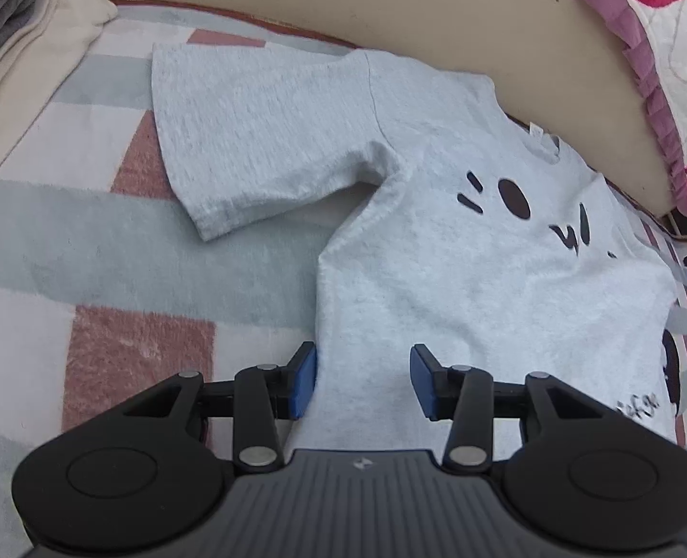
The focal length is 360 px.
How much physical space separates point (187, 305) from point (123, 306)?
3.1 cm

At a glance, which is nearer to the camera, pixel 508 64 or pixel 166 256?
pixel 166 256

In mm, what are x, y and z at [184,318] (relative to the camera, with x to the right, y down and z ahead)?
(-72, 18, 152)

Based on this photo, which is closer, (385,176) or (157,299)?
(157,299)

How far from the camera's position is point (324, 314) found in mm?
169

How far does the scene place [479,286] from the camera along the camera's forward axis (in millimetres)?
213

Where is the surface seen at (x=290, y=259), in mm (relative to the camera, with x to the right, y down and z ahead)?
(-27, -10, 186)

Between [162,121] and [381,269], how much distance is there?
0.17 metres

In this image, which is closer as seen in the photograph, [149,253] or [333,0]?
[149,253]

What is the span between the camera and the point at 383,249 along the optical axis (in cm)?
19.4

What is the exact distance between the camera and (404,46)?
33.1 centimetres

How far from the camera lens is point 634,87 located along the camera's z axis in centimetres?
32.9

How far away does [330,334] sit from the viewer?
163 mm

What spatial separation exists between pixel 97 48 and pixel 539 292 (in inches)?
16.39

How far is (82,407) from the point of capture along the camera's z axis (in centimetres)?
11.7

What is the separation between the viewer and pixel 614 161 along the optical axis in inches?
18.64

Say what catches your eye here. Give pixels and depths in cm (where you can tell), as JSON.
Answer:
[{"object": "checked blanket", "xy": [117, 261], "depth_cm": 15.0}, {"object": "light grey T-shirt", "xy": [452, 270], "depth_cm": 21.0}, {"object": "frilled bear-print pillow", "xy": [682, 69]}, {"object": "beige padded board", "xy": [548, 45], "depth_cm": 29.9}]

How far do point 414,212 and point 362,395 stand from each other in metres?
0.12
